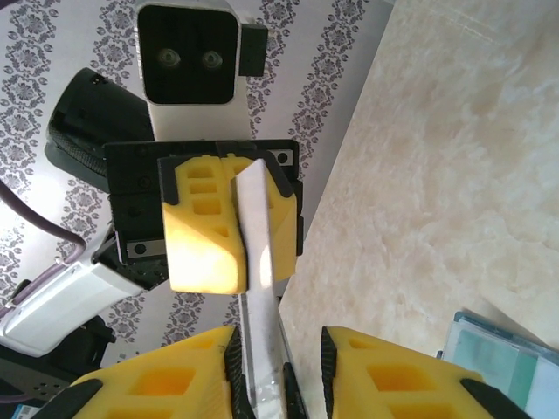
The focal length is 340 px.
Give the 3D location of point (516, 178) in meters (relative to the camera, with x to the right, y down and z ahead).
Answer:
(0.211, -0.031, 0.303)

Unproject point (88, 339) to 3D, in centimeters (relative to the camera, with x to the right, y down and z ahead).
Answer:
(-23.1, 15.2, 41.1)

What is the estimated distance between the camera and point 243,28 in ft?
0.499

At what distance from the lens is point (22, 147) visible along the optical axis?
661mm

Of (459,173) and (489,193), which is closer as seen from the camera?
(489,193)

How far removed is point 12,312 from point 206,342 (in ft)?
1.211

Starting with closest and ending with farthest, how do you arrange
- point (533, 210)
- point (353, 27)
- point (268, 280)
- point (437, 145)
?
1. point (268, 280)
2. point (533, 210)
3. point (437, 145)
4. point (353, 27)

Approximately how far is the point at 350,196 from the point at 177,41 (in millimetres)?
495

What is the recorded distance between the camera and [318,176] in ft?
2.576

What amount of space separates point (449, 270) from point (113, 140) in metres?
0.326

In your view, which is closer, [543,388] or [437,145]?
[543,388]

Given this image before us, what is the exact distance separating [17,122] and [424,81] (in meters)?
0.725

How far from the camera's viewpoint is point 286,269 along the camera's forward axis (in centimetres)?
13.0

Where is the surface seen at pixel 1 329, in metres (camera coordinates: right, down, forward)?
(-0.276, 0.115, 0.337)

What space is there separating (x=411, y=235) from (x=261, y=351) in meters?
0.363

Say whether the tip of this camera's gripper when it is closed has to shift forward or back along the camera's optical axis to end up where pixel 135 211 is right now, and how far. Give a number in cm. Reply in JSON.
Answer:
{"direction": "forward", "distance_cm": 7.7}

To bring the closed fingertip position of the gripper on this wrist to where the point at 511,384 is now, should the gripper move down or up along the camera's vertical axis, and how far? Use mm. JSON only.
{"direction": "down", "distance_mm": 90}

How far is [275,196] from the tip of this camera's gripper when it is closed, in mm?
58

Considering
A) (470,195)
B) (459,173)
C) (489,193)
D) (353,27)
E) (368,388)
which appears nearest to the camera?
(368,388)

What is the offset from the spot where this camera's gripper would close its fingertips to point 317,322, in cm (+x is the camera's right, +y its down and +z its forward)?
(6.6, 15.7, 51.1)

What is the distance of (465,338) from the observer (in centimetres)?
27.9

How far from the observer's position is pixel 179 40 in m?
0.147

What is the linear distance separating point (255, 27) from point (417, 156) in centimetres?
35.7

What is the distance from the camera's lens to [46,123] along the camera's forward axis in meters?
0.658

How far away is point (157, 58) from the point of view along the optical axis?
149 millimetres

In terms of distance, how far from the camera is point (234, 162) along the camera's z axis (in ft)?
0.495

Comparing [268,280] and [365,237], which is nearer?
[268,280]
